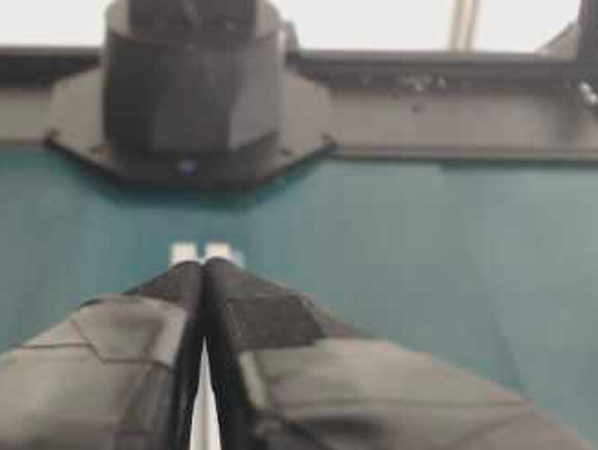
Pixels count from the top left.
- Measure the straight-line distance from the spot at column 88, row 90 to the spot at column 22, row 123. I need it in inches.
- Roughly 2.1 inches in a straight line.
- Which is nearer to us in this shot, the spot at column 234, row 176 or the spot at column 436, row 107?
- The spot at column 234, row 176 is nearer the lens.
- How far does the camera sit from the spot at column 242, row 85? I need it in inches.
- Its depth is about 27.3 inches.
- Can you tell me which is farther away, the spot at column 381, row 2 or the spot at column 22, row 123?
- The spot at column 381, row 2 is more distant.
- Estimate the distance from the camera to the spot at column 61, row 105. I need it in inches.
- Maybe 29.7 inches.
